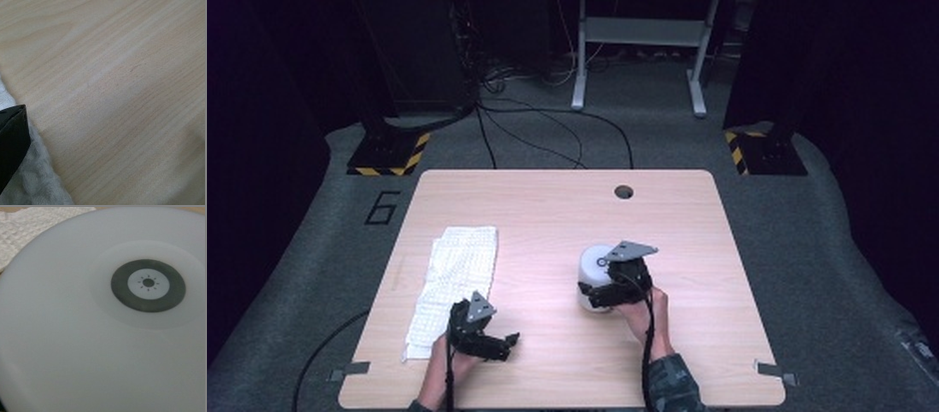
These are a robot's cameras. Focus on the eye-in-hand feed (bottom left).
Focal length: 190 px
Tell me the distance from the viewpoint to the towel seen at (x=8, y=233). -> 32.9cm
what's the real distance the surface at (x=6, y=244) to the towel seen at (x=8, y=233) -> 3.2cm
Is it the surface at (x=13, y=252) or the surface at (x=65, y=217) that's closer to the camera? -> the surface at (x=13, y=252)
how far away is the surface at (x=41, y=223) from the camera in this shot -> 33.8cm
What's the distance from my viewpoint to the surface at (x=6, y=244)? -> 30.9cm
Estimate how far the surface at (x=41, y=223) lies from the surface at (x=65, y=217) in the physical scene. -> 4.4cm
